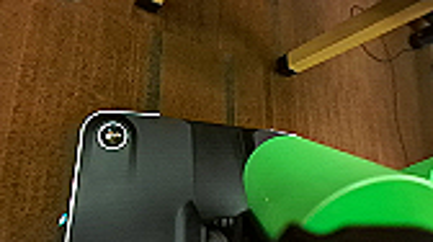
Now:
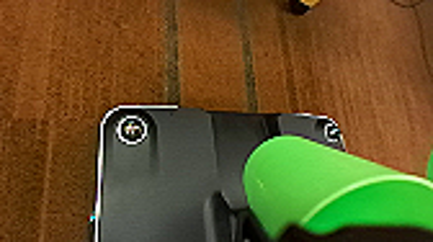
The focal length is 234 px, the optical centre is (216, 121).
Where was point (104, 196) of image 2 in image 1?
[78, 201]
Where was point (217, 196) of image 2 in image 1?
[191, 205]
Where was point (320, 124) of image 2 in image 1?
hidden
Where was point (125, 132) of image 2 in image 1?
[104, 138]
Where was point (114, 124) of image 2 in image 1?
[95, 128]
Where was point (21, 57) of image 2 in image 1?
out of view
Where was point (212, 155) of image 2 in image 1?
[189, 164]
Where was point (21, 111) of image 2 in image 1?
out of view
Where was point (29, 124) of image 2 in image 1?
out of view
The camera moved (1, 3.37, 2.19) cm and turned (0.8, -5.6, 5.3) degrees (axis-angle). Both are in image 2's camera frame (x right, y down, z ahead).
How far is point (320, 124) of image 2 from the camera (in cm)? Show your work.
Same point in image 1: hidden, so can't triangulate
Depth ≈ 70.2 cm
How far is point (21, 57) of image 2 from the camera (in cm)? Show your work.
Same point in image 1: out of view, so can't triangulate
Depth ≈ 67.3 cm
